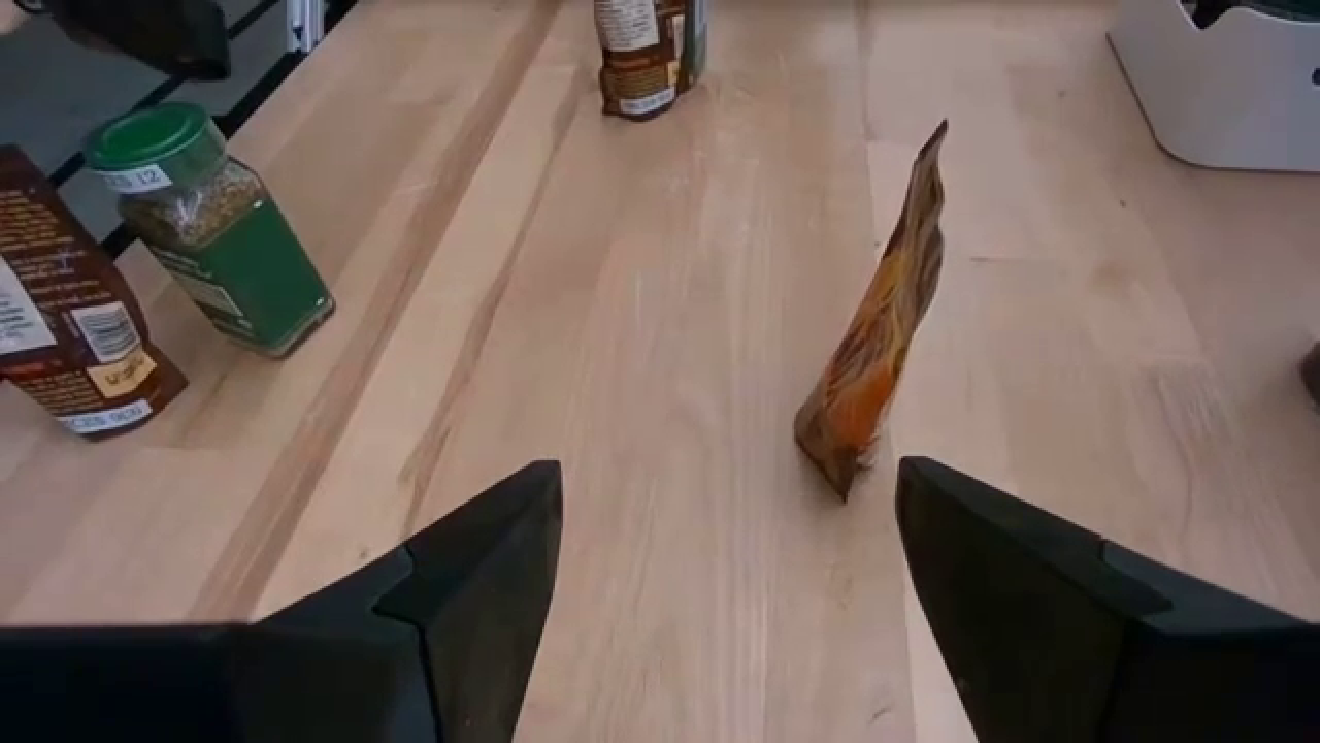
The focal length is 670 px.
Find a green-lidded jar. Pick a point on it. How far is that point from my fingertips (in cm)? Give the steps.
Where the fingertips would meet: pixel (727, 488), depth ≈ 10.9 cm
Green-lidded jar: pixel (199, 209), depth ≈ 25.9 cm
Ahead = object depth - fingertip depth = 25.9 - 10.9 = 15.0 cm
Right of the fingertips ≈ -19.2 cm
Down from the fingertips ≈ -8.3 cm
Straight-line distance = √(ahead² + right² + down²) = √(15.0² + (-19.2)² + (-8.3)²) = 25.7 cm
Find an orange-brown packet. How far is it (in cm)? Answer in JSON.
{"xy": [840, 413], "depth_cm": 23.0}
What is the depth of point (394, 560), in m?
0.07
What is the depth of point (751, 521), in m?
0.26
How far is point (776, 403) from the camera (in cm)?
28.8
